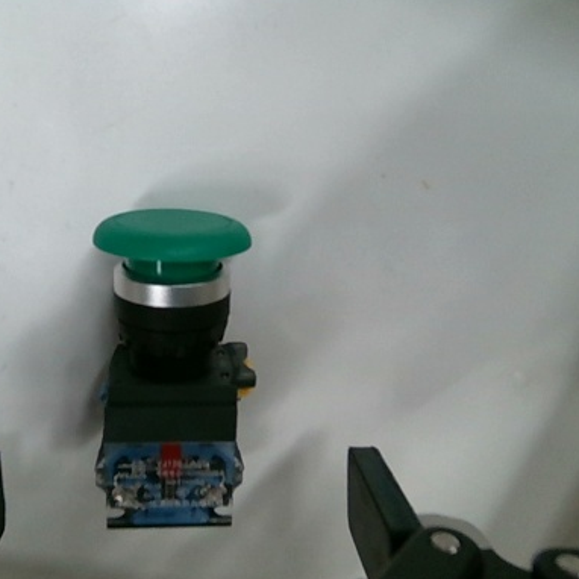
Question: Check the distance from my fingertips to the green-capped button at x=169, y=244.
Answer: 6.9 cm

